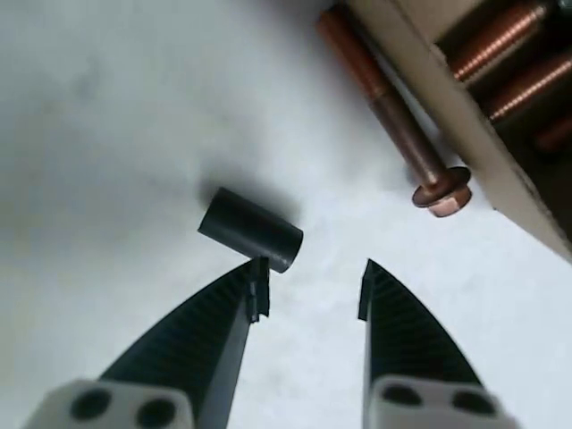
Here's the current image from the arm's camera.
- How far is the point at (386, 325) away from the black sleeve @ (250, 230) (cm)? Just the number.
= 5.4
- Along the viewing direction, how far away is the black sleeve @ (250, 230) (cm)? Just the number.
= 13.2
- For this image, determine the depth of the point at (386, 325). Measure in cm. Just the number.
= 9.9
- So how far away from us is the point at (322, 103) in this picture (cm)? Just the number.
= 13.2
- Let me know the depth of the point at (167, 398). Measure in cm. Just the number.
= 7.4
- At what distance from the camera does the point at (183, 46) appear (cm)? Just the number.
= 12.6
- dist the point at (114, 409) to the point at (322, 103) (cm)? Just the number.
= 10.2
